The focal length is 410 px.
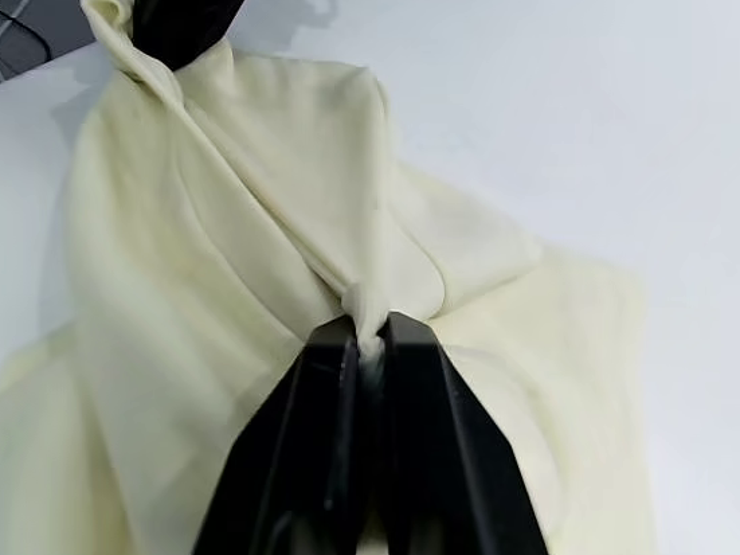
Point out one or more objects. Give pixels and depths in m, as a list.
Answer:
- T-shirt (258, 219): 0.120 m

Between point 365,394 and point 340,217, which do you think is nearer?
point 365,394

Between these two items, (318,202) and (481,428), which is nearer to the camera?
(481,428)

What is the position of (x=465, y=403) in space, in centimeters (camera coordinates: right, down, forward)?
(1.6, 2.1, 6.5)

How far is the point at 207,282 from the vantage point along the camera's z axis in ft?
0.37

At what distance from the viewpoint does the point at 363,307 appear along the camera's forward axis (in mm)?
95

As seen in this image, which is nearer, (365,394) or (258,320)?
(365,394)

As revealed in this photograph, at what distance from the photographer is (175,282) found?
4.42 inches

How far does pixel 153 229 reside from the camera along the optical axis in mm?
120

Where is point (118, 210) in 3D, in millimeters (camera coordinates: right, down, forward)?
(-73, -19, 122)

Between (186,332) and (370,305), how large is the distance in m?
0.05

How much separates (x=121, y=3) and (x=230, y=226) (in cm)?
8.8

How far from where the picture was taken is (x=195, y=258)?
116 mm

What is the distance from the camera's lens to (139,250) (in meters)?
0.12

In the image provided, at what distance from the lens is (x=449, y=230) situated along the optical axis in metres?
0.15

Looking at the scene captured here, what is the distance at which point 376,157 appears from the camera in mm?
140

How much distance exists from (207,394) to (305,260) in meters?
0.04

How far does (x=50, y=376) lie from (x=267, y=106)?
10.7 centimetres
